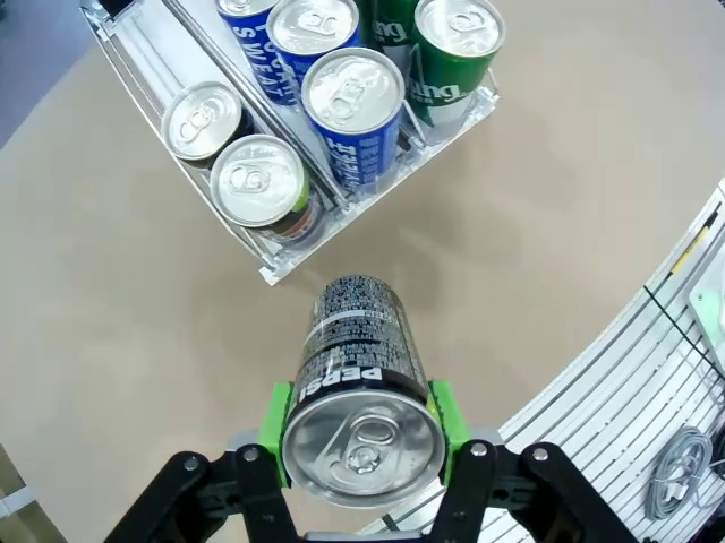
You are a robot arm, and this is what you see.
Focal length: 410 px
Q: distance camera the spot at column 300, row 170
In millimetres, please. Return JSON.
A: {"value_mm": 214}
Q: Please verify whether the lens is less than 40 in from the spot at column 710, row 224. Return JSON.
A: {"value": true}
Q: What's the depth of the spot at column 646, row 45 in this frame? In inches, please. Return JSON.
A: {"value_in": 13.4}
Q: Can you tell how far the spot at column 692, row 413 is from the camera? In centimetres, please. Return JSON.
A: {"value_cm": 45.2}
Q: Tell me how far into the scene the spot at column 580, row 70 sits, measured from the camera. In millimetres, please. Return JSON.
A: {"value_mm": 340}
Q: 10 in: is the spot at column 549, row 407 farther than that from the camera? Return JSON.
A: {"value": true}
